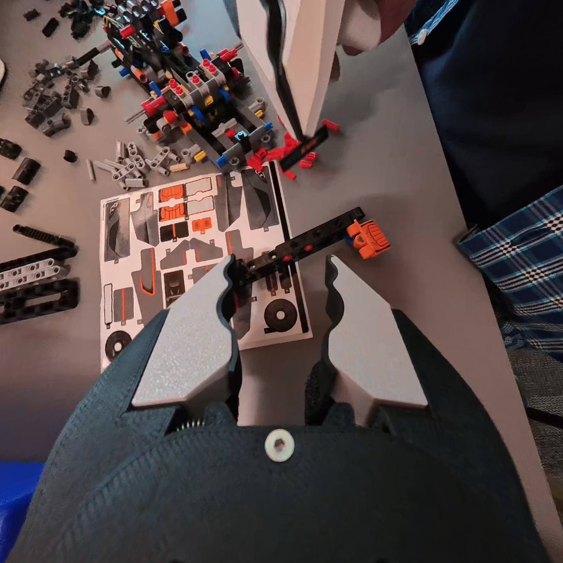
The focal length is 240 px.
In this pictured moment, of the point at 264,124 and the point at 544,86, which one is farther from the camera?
the point at 264,124

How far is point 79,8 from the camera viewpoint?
0.861ft

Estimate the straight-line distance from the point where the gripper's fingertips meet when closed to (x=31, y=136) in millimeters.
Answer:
296

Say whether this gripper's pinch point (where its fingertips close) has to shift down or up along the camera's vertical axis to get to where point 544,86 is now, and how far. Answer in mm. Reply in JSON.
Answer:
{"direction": "up", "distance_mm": 90}

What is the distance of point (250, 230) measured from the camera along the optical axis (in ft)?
0.621

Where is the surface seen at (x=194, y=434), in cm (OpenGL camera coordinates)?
(-1.9, -3.3, -5.1)

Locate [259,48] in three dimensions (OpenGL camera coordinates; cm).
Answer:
(-1.0, 10.5, -10.7)

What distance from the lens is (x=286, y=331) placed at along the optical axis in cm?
16.9

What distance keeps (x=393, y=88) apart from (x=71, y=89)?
30.9 cm

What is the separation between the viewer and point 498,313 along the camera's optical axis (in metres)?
0.166

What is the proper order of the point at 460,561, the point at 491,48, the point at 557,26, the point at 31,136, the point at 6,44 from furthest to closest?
1. the point at 6,44
2. the point at 31,136
3. the point at 491,48
4. the point at 557,26
5. the point at 460,561

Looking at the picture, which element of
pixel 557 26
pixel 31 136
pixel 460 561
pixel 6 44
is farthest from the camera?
pixel 6 44

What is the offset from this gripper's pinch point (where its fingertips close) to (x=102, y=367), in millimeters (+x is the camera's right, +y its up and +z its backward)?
(-134, -80, -25)

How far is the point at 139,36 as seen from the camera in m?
0.210

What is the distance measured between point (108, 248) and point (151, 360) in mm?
175

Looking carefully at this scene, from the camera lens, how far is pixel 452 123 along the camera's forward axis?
18.0 centimetres

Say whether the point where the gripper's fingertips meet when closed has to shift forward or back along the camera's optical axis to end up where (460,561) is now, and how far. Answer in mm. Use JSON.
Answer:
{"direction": "back", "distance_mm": 115}

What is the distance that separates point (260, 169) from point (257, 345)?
0.465ft

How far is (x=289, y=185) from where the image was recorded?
195 mm

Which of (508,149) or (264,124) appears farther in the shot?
(264,124)

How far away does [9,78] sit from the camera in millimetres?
261

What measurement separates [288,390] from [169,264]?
13.2 cm

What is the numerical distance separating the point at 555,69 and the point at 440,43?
10.9 cm

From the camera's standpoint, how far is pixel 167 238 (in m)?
0.195

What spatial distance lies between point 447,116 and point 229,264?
0.206 metres

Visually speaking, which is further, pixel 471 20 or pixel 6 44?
pixel 6 44

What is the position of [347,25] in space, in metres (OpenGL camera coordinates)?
(0.029, 0.112, -0.103)
